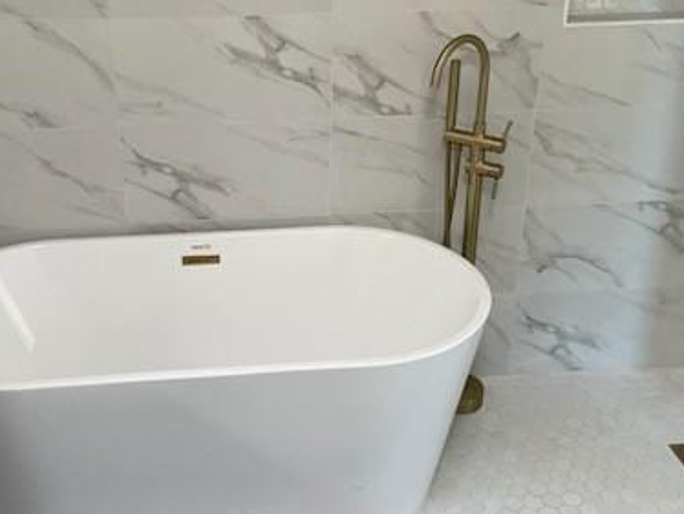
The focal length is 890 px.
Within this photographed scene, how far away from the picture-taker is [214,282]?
2496mm

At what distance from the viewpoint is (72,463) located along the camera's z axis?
1866 millimetres

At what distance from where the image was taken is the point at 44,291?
242 cm

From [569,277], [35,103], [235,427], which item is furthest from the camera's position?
[569,277]

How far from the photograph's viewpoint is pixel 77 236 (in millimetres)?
2490

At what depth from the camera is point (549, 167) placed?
2.61 meters

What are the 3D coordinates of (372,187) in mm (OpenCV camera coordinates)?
(85, -201, 2568)

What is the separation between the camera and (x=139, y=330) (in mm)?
2513

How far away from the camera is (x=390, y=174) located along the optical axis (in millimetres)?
2560

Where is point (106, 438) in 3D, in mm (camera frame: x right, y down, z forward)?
(-486, 374, 1836)

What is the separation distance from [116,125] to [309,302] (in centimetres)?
73

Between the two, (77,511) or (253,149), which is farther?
(253,149)

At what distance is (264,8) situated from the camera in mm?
2314

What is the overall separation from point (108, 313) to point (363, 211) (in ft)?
2.57

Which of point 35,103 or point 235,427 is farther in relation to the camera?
point 35,103

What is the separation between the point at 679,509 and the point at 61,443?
154cm

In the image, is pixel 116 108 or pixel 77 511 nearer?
pixel 77 511

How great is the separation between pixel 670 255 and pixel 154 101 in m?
1.63

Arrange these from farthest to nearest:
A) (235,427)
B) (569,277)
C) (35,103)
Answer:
(569,277) > (35,103) > (235,427)

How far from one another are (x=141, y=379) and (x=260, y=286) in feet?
2.60

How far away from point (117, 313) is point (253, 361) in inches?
16.0

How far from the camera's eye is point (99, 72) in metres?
2.31

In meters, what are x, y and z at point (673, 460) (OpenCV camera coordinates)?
(0.90, 0.55, 2.53)
